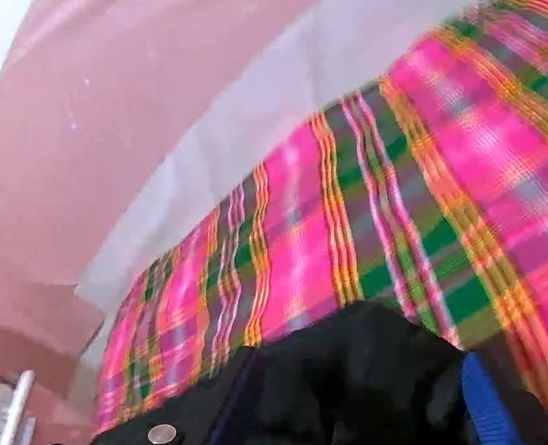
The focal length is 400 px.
Between the spot at x=542, y=91 and the spot at x=510, y=4, the one lying at greater depth is the spot at x=510, y=4.
Seen from the camera, of the spot at x=390, y=135 and the spot at x=448, y=238 the further one is the spot at x=390, y=135.
The spot at x=174, y=111 and the spot at x=510, y=432 differ in depth, and the closer of them is the spot at x=510, y=432.
The spot at x=476, y=244 has a depth from the camera of 28.7 cm.
The 3D distance between the spot at x=510, y=432 and the spot at x=448, y=238 comes to 27.5 cm.
